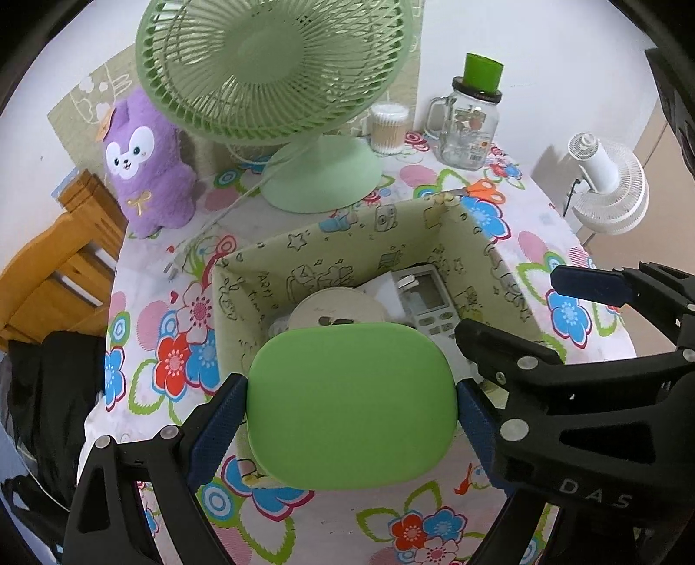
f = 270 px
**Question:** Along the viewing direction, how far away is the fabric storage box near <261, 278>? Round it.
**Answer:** That's 20 cm.

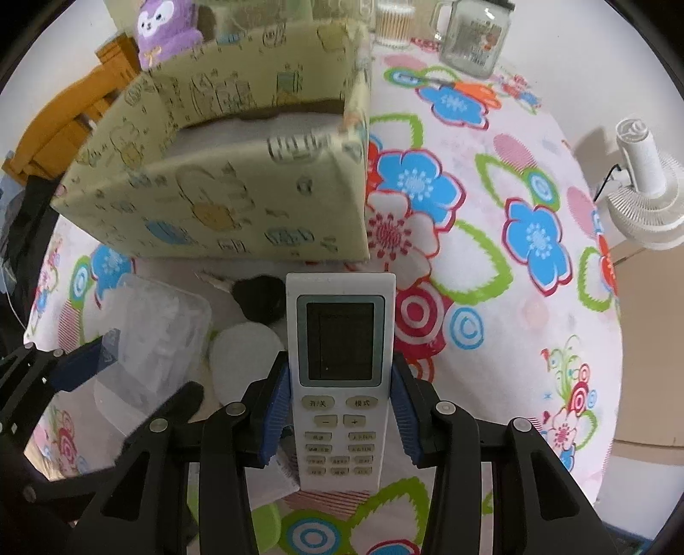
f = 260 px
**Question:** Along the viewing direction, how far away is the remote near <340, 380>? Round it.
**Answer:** That's 11 cm.

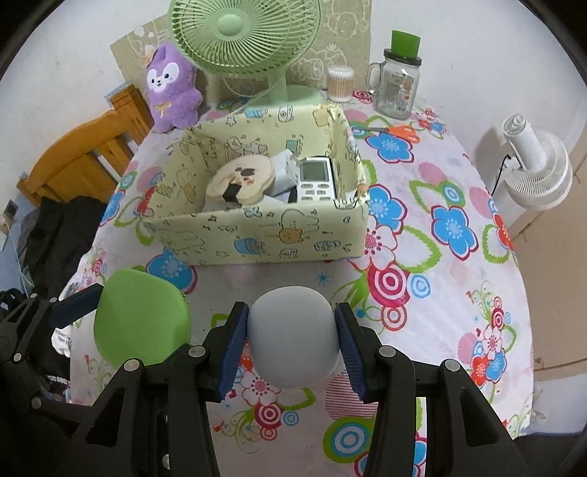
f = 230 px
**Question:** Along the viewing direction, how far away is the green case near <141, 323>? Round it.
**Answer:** That's 11 cm.

